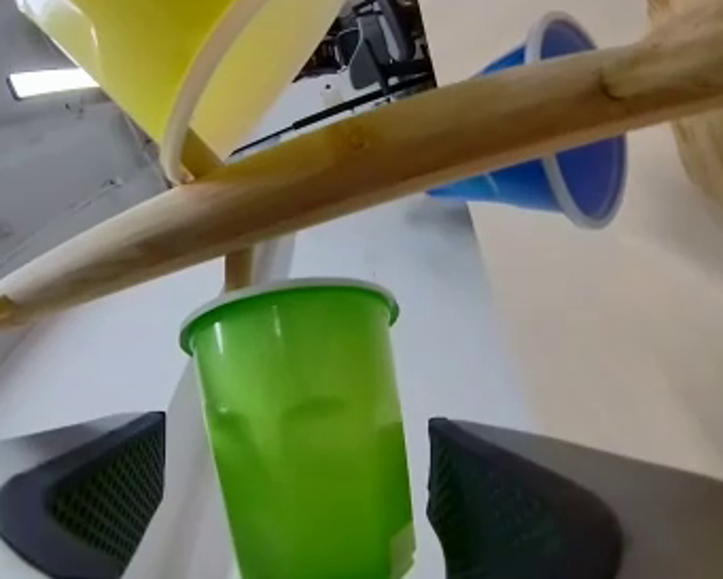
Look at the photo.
Determine whether the blue cup at (586,181) is positioned at a distance of less than 20 centimeters from the camera. Answer: Yes.
Depth ordering question: the point at (151,107) in front of the point at (403,327) relative to the camera? Answer: Yes.
How much distance separates the camera from the green cup at (300,454)? Reply in plain English. Answer: Measured from the camera, the green cup at (300,454) is 4.9 centimeters away.
Along the viewing direction, how far away is the mug tree at (422,145)? Reply in plain English. Answer: The camera is separated from the mug tree at (422,145) by 6.0 centimeters.
